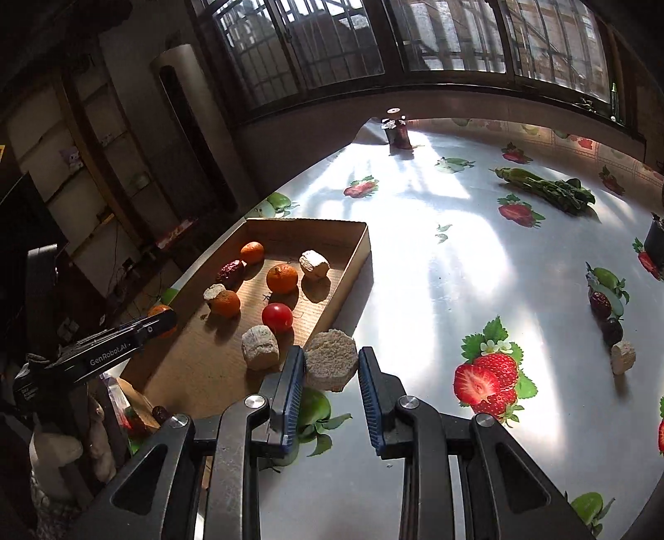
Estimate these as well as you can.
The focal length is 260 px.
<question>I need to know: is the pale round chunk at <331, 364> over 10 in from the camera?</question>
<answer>no</answer>
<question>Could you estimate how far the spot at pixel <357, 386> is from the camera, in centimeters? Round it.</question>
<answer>19 cm</answer>
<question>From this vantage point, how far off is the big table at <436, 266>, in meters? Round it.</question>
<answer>0.25 m</answer>
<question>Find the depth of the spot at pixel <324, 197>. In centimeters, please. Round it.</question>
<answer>44 cm</answer>
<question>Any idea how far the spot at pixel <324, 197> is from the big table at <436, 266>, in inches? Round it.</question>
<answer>10 in</answer>
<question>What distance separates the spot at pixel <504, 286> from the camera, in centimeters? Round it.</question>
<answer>21 cm</answer>
